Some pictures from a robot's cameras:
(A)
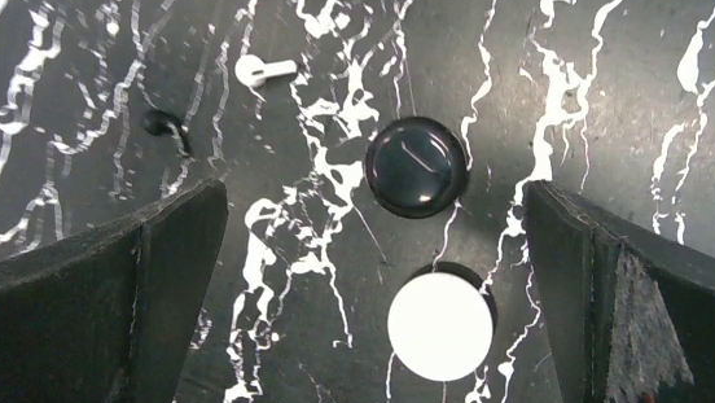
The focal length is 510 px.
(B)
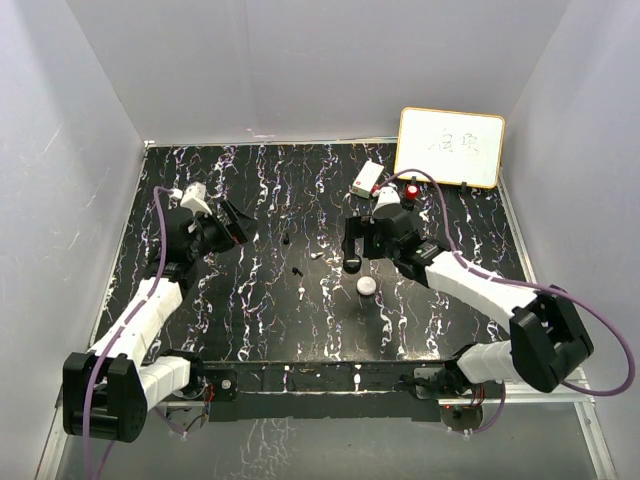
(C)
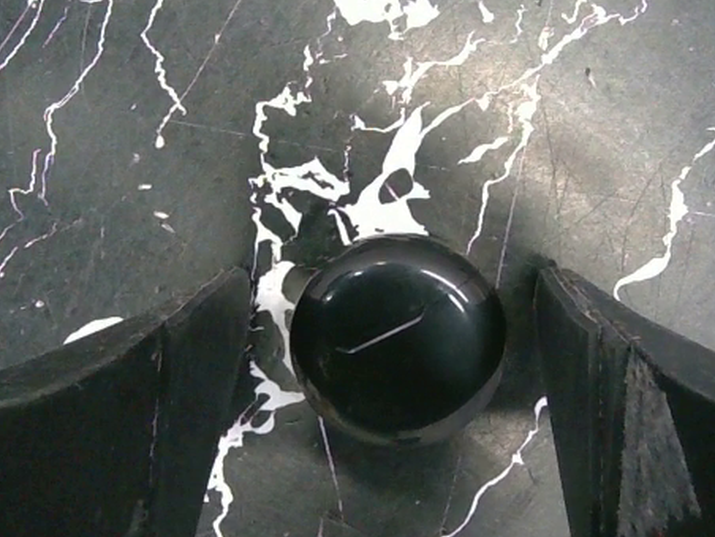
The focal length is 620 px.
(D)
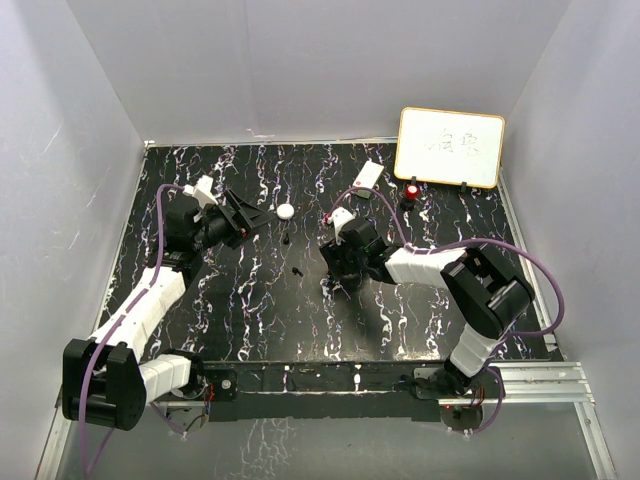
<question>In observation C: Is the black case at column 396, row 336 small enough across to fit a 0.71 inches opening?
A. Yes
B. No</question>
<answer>B. No</answer>
